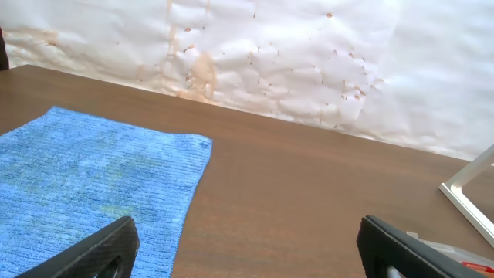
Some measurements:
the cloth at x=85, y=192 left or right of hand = left
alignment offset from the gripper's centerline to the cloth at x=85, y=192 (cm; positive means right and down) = [-20.4, 12.1]
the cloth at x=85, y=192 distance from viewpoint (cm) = 30.7
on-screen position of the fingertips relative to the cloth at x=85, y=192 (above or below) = below
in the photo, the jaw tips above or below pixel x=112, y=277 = above
